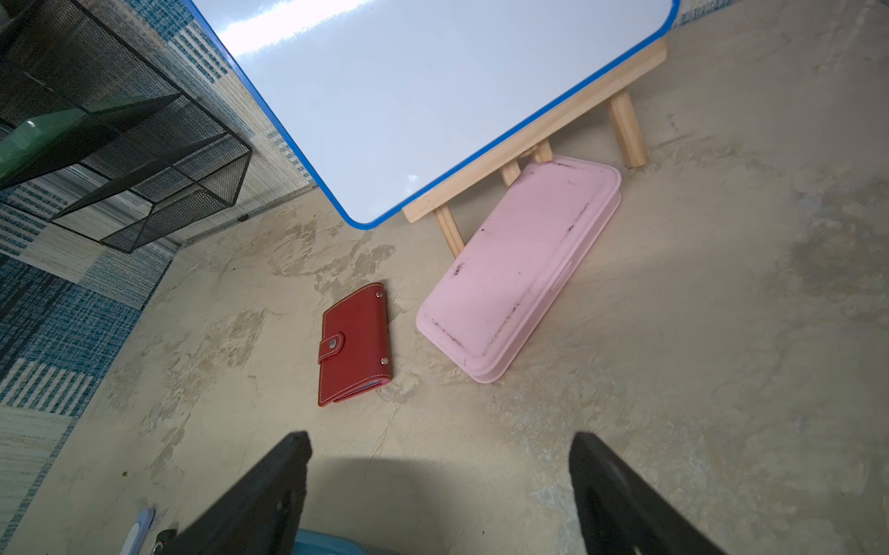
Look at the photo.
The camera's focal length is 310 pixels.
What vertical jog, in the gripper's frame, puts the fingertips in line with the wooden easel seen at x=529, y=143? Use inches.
up: 2.5

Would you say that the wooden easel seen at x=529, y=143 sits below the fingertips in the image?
No.

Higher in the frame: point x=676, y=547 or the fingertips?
The fingertips.

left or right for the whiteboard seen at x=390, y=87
left

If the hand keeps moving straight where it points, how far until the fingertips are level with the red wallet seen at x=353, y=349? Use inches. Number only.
7.3

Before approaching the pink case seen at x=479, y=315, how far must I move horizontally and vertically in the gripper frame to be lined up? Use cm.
right: 3.1 / down: 5.2

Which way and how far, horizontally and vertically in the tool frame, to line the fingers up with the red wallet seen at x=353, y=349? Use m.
left: 0.088 / down: 0.114

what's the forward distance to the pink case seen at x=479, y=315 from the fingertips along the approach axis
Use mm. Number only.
149

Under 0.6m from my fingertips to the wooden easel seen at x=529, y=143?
Yes.

